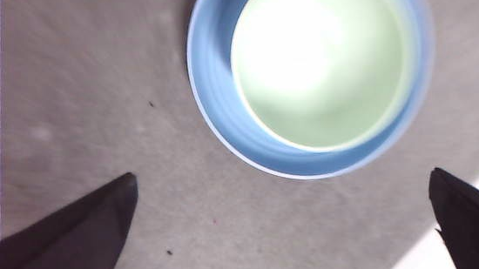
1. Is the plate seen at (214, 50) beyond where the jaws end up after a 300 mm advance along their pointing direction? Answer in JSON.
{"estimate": false}
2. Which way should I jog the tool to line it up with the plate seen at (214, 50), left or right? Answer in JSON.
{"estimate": "left"}
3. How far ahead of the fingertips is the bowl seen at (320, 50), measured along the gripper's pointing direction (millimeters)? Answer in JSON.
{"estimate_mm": 231}
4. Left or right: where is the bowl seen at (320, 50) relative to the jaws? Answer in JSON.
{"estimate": "right"}
